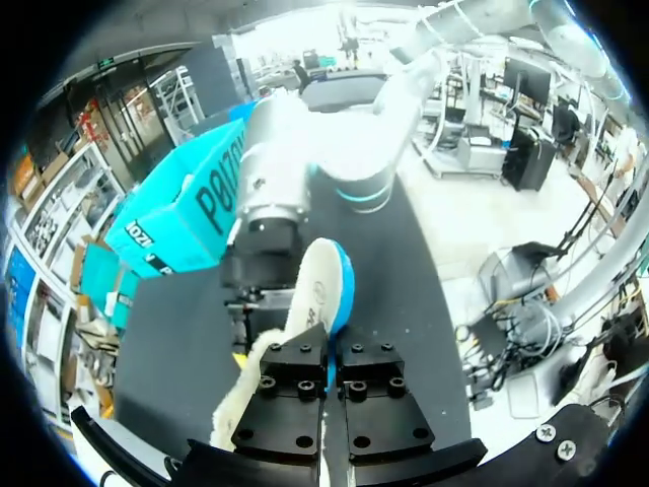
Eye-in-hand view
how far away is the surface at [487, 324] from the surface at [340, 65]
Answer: Estimated: 122.7 inches.
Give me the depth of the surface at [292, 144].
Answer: The depth is 9.3 inches.
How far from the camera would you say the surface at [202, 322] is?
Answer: The depth is 11.5 inches.
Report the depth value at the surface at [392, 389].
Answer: Estimated at 2.6 inches.
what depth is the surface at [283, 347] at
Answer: Roughly 3.3 inches.
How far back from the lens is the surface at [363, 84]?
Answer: Roughly 46.9 inches.
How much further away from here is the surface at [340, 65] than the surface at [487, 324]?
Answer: The surface at [340, 65] sits 51.8 inches further back.
